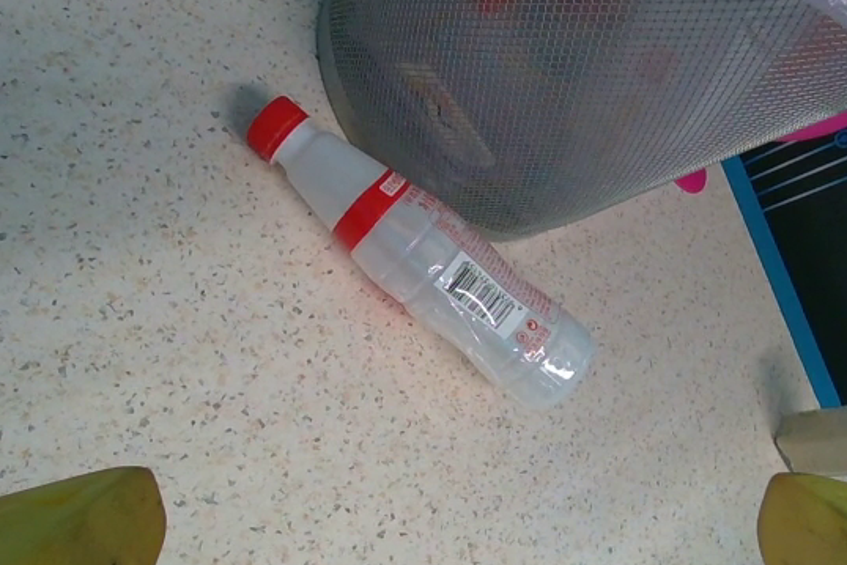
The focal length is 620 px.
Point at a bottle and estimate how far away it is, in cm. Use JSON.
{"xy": [413, 247], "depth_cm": 29.3}
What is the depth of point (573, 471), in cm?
37.2
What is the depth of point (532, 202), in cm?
32.6
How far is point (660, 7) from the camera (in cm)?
20.3
